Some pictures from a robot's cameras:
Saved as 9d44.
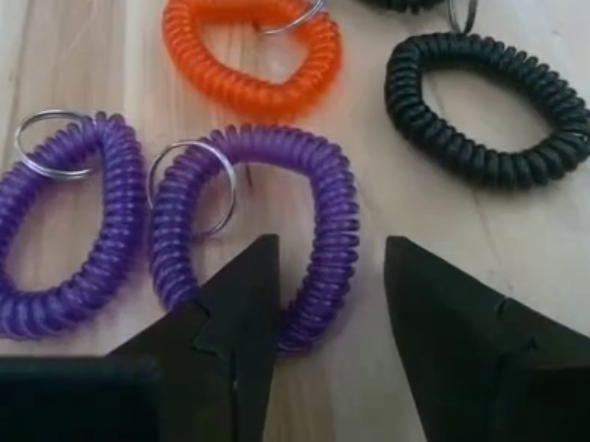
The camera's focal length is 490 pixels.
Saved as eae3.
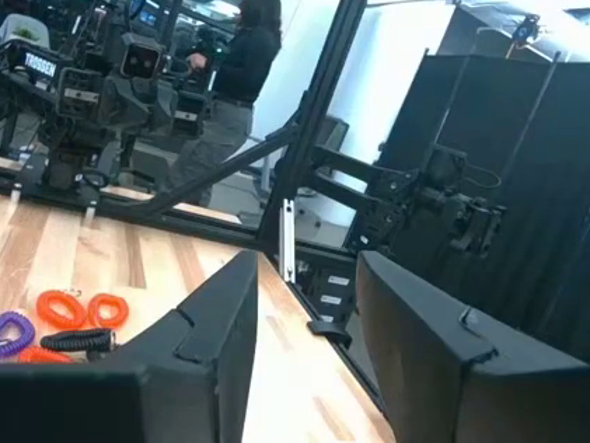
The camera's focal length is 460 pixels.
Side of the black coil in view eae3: left.
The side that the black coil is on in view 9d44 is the right.
